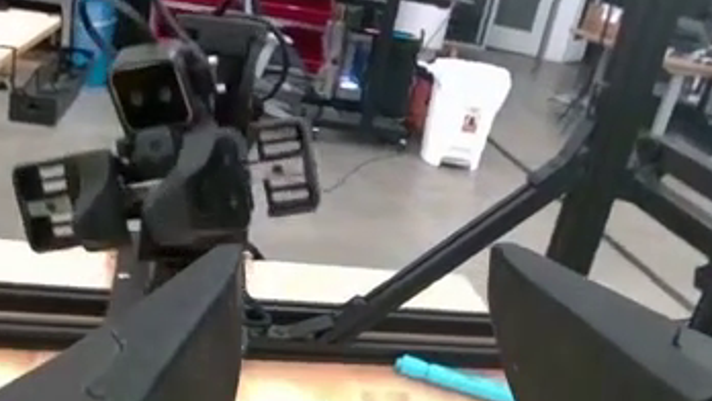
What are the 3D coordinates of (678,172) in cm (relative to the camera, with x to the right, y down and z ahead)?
(33.6, -3.0, 71.3)

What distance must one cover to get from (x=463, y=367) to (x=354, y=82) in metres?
3.740

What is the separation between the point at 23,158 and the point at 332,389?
2.818 meters

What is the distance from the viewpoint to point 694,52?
215.04 inches

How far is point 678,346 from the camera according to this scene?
7.3 centimetres

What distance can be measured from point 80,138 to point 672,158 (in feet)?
10.252

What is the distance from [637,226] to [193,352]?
4.130 metres

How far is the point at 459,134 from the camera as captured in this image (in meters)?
3.992

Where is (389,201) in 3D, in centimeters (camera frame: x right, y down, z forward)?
(16.6, 0.2, 342.0)

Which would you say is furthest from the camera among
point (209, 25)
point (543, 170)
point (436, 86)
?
point (436, 86)

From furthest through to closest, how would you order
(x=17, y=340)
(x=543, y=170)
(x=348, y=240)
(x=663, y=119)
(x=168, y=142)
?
(x=663, y=119) → (x=348, y=240) → (x=543, y=170) → (x=17, y=340) → (x=168, y=142)

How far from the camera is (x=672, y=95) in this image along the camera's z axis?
17.964 feet

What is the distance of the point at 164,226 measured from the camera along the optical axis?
0.317 meters

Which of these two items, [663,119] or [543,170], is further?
[663,119]

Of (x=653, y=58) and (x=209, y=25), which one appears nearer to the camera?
(x=209, y=25)

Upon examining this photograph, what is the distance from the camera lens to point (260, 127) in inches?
15.40

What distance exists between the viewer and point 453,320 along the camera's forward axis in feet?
2.366

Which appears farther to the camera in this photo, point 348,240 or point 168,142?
point 348,240

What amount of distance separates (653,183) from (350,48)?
11.992 feet

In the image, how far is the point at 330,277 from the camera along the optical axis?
30.48 inches

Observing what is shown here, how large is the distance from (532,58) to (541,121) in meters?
0.647

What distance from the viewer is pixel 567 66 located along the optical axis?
5.448m

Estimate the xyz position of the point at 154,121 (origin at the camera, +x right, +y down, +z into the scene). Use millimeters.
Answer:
(-124, -49, 399)
